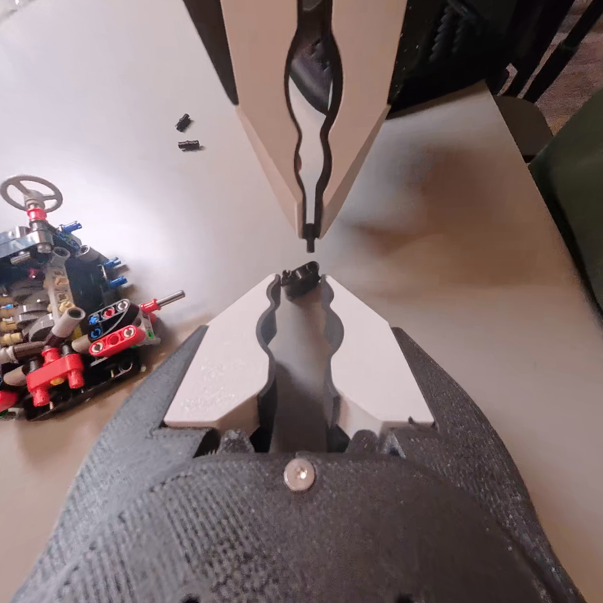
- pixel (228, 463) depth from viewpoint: 2.0 inches
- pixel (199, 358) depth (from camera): 3.2 inches
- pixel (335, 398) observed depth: 2.8 inches
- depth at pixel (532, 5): 19.2 inches
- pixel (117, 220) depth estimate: 7.3 inches
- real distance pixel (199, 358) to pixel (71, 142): 10.1 inches
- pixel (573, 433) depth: 5.2 inches
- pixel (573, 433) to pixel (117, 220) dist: 12.2 inches
